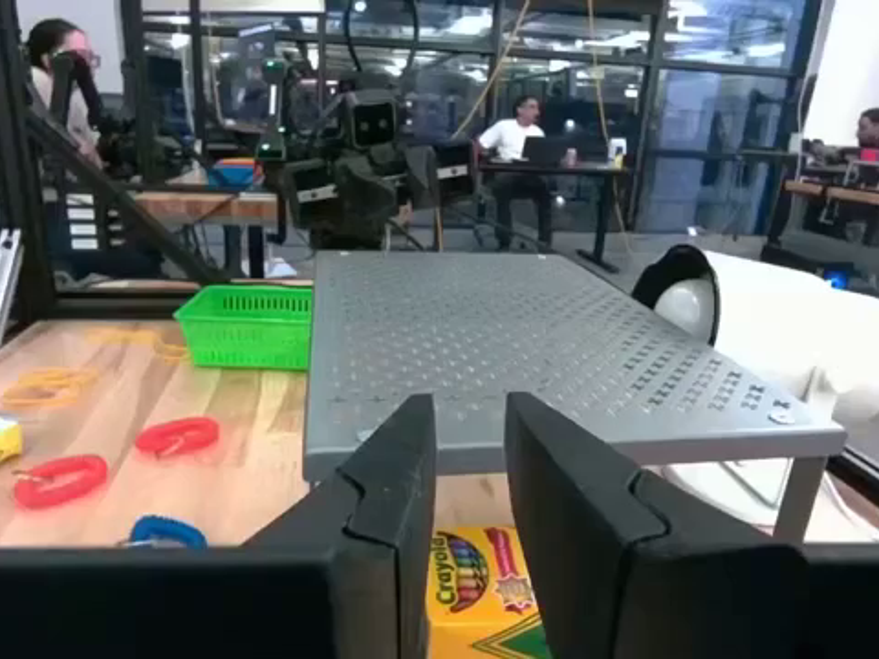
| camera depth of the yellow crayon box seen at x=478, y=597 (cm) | 29.0 |
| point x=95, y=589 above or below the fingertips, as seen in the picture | below |
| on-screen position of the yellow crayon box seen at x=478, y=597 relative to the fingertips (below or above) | below |
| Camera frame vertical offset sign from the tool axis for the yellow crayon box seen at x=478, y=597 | down |
